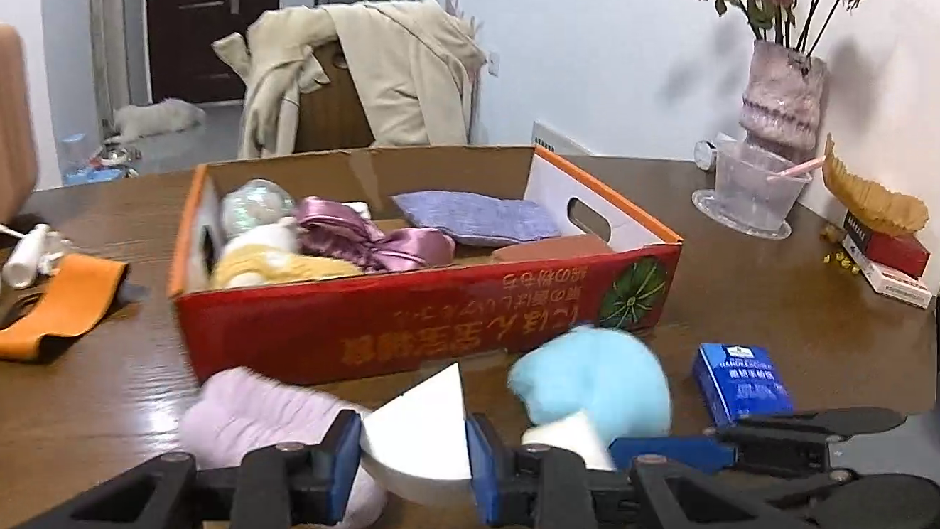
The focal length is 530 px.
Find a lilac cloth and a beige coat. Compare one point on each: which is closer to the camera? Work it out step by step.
Lilac cloth: pixel (475, 218), depth ~ 44.3 cm
Beige coat: pixel (362, 69), depth ~ 107.7 cm
Compare the depths: 44.3 < 107.7
Closer to the camera: lilac cloth
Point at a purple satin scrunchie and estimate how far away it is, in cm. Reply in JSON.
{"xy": [376, 239], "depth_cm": 39.4}
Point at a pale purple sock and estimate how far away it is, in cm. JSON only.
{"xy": [255, 424], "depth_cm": 22.2}
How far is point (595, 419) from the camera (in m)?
0.24
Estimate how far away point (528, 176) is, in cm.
52.7
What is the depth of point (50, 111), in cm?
207.5
